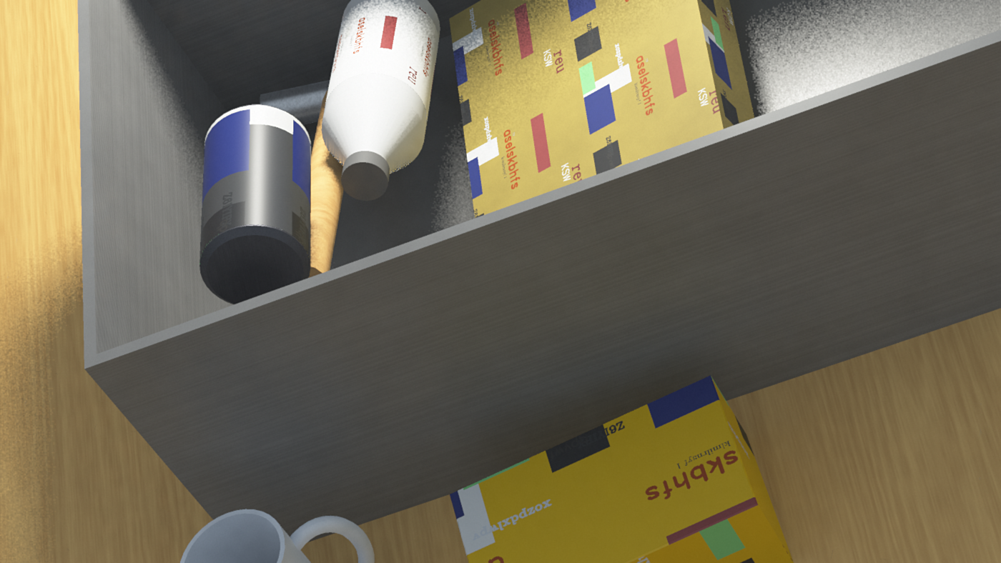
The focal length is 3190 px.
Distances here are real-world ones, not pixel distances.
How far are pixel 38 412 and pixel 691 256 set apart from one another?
0.554m

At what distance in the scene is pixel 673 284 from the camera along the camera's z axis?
1872 mm

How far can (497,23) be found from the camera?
2.150 m

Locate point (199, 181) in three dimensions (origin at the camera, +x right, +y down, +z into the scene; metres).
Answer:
(-0.205, -0.068, 2.171)

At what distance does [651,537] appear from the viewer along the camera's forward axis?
183.6 cm

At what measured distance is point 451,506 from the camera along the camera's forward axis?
6.547 ft

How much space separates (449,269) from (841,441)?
263 millimetres

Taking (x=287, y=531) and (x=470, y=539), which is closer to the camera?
(x=470, y=539)

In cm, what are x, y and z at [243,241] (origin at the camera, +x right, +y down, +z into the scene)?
(-15.2, -2.4, 188.2)

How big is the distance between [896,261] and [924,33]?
249 mm

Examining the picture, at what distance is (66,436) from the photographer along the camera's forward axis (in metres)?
2.166

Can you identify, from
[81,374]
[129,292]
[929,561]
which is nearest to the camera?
[929,561]

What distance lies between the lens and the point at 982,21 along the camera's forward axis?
2058 millimetres

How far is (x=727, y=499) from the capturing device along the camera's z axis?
1.831 m

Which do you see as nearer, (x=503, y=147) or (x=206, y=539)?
(x=206, y=539)

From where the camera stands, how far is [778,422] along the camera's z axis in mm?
1933

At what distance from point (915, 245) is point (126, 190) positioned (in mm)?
507
